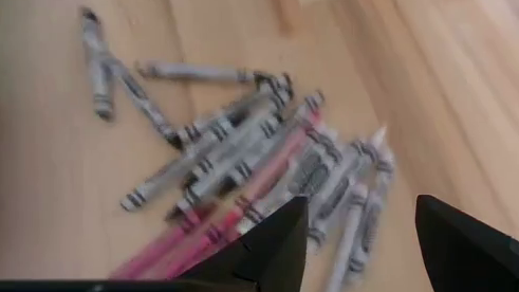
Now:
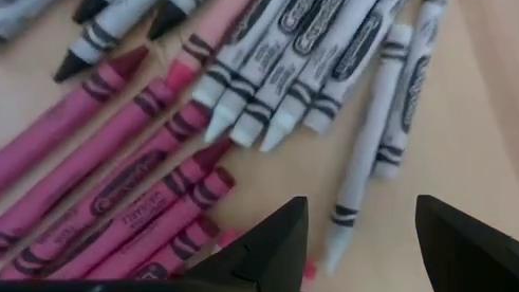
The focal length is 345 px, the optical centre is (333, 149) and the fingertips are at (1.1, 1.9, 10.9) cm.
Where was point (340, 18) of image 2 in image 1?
[325, 183]
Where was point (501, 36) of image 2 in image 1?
[429, 189]
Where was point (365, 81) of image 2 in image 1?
[340, 219]
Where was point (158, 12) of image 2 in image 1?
[223, 183]
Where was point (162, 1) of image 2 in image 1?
[226, 177]
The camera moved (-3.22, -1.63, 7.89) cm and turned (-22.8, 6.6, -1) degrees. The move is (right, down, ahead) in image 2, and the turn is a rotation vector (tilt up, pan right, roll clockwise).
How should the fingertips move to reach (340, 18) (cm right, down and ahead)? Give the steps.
Match in image 1: (325, 183)
Lens distortion: small
Without the rotation = (325, 183) rotated by (22.8, -6.6, 1) degrees = (284, 41)
Parallax in x = 284 − 340 = -56 px
Pixels from centre = 284 − 333 = -49 px
Depth = (focal length × move right − pixels from centre × move ahead) ÷ parallax = (345 × (-3.22) − (-49) × 7.89) ÷ (-56) = (-1110.9 − (-386.61)) ÷ (-56) = -724.29 ÷ (-56) = 12.9 cm
Right of the camera = (x − centre x) × depth ÷ focal length = (340 − 333) × 12.9 ÷ 345 = 0.3 cm
Down from the camera = (y − centre y) × depth ÷ focal length = (18 − 149) × 12.9 ÷ 345 = -4.9 cm
From the fingertips = (right, down, depth) − fingertips = (0.3, -4.9, 12.9) − (1.1, 1.9, 10.9) = (-0.8, -6.8, 2.0) cm
Between the fingers? no
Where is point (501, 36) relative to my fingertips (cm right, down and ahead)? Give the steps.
Match in image 1: (429, 189)
Lens distortion: small
Without the rotation = (429, 189) rotated by (22.8, -6.6, 1) degrees = (390, 51)
Parallax in x = 390 − 501 = -111 px
Pixels from centre = 390 − 333 = 57 px
Depth = (focal length × move right − pixels from centre × move ahead) ÷ parallax = (345 × (-3.22) − 57 × 7.89) ÷ (-111) = (-1110.9 − 449.73) ÷ (-111) = -1560.63 ÷ (-111) = 14.1 cm
Right of the camera = (x − centre x) × depth ÷ focal length = (501 − 333) × 14.1 ÷ 345 = 6.9 cm
Down from the camera = (y − centre y) × depth ÷ focal length = (36 − 149) × 14.1 ÷ 345 = -4.6 cm
From the fingertips = (right, down, depth) − fingertips = (6.9, -4.6, 14.1) − (1.1, 1.9, 10.9) = (5.8, -6.5, 3.2) cm
Between the fingers? no
